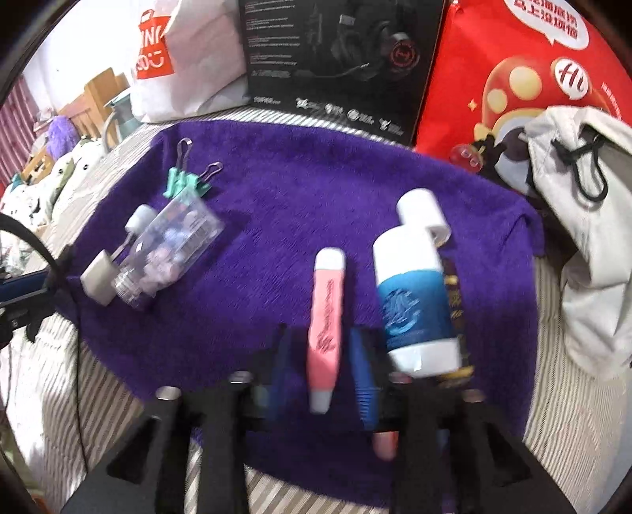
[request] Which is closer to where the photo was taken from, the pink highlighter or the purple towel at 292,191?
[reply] the pink highlighter
